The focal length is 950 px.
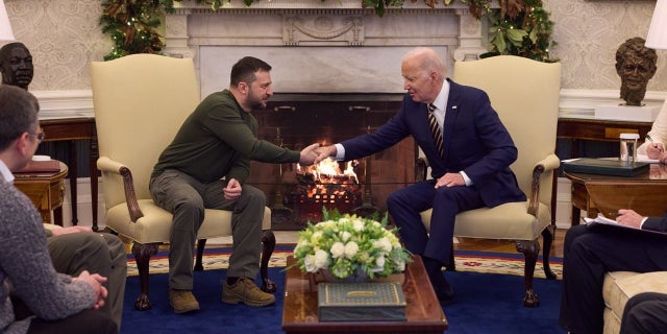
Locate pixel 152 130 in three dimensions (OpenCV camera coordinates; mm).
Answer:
(-913, -182, 4805)

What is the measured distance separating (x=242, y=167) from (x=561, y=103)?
241cm

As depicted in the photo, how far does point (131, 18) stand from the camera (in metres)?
5.88

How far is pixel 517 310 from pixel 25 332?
8.12 ft

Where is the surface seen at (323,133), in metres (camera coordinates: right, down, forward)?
(-0.07, -0.22, 6.28)

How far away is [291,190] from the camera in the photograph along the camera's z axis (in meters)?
6.21

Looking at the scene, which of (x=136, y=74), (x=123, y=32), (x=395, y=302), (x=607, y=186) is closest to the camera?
(x=395, y=302)

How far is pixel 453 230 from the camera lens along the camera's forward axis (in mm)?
4398

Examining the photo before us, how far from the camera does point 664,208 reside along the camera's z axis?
4.04m

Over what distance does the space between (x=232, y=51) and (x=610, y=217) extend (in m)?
2.99

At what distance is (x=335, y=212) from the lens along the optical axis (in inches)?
130

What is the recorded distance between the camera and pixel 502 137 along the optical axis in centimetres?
448

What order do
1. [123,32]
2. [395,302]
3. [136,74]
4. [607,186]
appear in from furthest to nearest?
[123,32], [136,74], [607,186], [395,302]

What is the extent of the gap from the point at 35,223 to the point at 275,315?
198 centimetres

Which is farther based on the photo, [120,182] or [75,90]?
[75,90]

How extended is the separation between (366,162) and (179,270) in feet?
7.08

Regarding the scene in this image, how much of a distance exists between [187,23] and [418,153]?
1729 millimetres

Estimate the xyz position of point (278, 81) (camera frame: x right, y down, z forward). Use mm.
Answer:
(-359, -557, 6242)

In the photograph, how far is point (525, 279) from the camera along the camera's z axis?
442 centimetres

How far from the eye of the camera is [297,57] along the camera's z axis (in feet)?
20.4

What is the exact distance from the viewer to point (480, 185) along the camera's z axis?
4.44 metres

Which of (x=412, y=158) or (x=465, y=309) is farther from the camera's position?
(x=412, y=158)

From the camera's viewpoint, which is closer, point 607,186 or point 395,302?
point 395,302
